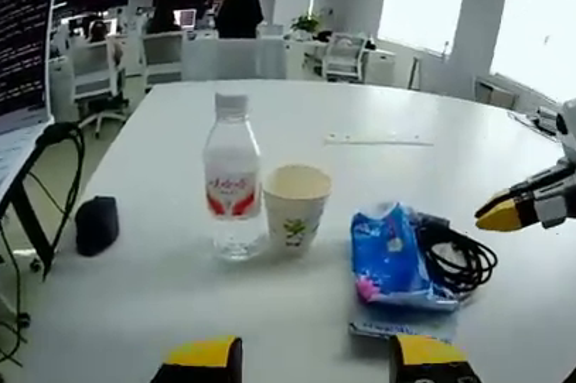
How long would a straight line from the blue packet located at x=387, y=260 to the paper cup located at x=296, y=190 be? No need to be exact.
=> approx. 12 centimeters
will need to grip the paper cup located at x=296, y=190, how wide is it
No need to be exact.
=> approx. 6 centimeters
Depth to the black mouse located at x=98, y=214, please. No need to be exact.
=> approx. 29 centimeters
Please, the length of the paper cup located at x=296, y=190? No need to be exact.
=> approx. 10 centimeters
